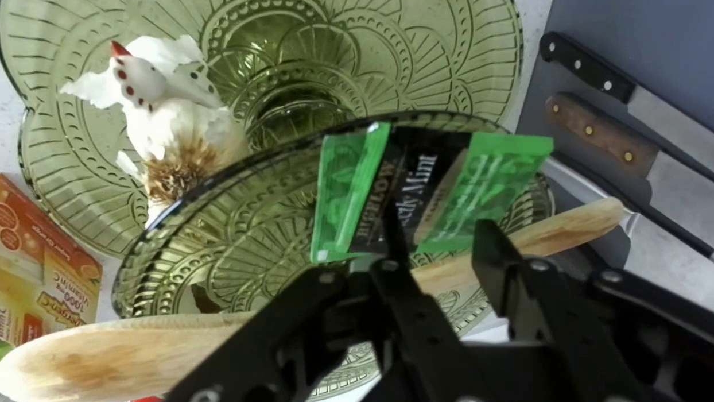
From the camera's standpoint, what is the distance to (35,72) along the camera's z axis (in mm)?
206

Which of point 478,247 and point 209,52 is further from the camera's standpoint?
point 209,52

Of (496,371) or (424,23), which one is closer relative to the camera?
(496,371)

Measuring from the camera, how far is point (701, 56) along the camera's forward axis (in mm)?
283

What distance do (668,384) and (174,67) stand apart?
0.218 m

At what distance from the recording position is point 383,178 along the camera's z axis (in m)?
0.148

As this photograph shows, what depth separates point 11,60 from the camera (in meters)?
0.197

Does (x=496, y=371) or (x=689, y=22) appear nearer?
(x=496, y=371)

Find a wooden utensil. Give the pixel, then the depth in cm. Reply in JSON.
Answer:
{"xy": [123, 358], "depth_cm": 16.6}

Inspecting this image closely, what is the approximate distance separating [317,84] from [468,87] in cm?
10.8

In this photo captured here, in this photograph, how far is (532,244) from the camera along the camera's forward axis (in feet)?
0.682

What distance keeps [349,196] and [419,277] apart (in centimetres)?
6.6

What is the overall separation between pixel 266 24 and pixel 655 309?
21.2 centimetres

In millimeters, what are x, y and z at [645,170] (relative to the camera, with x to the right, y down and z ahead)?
(225, -24, 326)

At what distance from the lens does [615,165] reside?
35.5 cm

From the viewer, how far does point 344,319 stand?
0.384 ft

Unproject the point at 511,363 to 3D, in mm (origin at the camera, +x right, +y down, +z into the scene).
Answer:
(33, 35, 90)

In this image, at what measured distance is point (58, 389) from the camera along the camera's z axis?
0.169 metres
